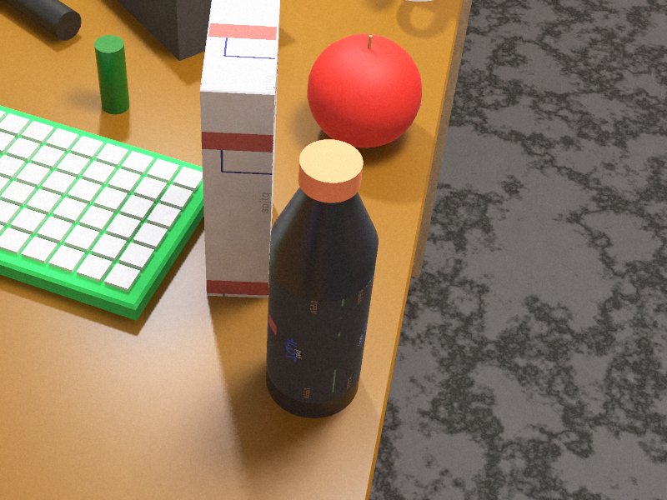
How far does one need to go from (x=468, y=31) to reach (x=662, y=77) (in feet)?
1.346

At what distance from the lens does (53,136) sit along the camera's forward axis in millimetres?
736

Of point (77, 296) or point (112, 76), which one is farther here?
point (112, 76)

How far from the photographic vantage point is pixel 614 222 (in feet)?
6.266

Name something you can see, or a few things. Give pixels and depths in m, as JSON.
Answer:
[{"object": "box", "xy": [239, 144], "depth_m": 0.577}]

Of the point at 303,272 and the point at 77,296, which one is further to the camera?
the point at 77,296

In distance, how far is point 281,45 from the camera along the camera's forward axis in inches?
33.44

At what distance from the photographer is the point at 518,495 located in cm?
152.3

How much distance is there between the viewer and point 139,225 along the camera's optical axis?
0.688 metres

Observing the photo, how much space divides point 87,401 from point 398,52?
314 mm

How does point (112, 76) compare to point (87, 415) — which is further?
point (112, 76)

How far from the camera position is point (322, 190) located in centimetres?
49.9

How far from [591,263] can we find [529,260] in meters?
0.106

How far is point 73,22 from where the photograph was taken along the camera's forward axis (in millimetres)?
829

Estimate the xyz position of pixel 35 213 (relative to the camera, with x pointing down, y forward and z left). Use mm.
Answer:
(-23, 685, 190)

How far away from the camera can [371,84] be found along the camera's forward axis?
71.9cm

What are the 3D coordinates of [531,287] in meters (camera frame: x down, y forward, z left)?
(0.063, 1.791, -0.330)

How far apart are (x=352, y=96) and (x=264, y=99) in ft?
0.572
